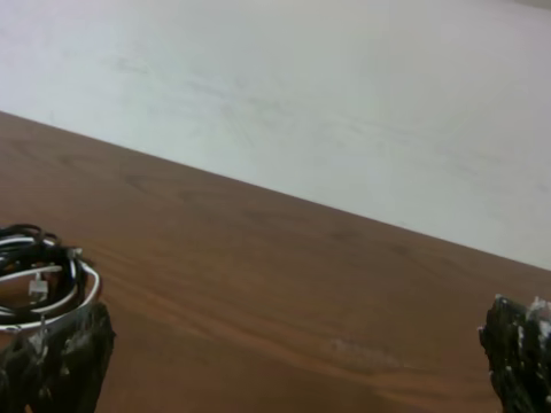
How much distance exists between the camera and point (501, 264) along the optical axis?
0.58 m

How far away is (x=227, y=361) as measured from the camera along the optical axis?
32.0 cm

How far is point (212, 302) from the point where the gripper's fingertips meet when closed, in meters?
0.30

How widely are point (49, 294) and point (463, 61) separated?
1.876 ft

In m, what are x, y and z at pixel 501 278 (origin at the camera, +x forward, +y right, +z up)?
(0.539, 0.336, -0.107)

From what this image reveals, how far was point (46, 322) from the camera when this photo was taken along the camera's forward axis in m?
0.31

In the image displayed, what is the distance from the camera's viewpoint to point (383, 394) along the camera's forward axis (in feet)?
1.04

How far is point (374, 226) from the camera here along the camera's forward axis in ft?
1.99

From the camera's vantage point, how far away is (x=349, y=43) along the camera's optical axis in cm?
53.5

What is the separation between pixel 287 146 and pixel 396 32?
0.23 metres

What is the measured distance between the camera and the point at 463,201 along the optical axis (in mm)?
583

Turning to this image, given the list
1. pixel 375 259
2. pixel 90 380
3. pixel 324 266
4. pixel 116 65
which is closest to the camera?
pixel 90 380

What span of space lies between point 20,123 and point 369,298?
2.248ft

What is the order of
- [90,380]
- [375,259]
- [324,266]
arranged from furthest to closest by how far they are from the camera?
[375,259]
[324,266]
[90,380]

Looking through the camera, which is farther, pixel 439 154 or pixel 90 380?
pixel 439 154

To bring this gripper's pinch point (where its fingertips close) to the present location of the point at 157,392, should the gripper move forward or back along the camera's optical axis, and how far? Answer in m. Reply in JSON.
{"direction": "forward", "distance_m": 0.189}

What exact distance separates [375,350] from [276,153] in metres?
0.36

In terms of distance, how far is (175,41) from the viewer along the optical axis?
1.952 feet

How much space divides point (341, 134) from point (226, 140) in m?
0.19

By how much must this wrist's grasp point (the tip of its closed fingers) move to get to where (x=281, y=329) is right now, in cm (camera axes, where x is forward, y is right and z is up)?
(26.9, 0.3, -8.6)

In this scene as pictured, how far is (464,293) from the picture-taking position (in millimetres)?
485

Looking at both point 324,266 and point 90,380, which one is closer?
point 90,380

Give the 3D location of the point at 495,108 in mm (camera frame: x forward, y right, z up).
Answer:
(522, 318, 142)

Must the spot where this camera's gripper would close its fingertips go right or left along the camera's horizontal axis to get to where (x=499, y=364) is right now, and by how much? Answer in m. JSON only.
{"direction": "right", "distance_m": 0.050}

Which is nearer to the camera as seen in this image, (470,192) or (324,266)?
(324,266)

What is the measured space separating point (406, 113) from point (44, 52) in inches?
24.49

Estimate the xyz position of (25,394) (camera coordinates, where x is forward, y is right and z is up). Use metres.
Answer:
(0.067, -0.044, -0.033)
